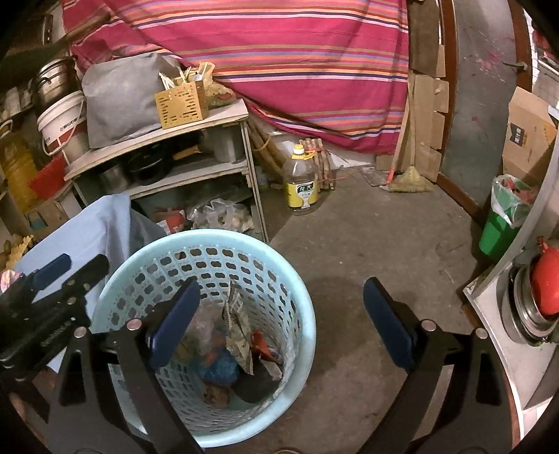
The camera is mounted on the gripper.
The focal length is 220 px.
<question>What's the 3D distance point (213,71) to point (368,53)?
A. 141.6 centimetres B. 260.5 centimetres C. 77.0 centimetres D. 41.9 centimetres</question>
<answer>C</answer>
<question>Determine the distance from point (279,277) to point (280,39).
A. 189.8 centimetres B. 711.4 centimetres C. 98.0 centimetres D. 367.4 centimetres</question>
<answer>C</answer>
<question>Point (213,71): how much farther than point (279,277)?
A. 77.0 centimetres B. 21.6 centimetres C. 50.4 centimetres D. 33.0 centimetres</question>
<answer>C</answer>
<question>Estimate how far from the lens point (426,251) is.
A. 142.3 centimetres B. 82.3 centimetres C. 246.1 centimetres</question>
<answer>B</answer>
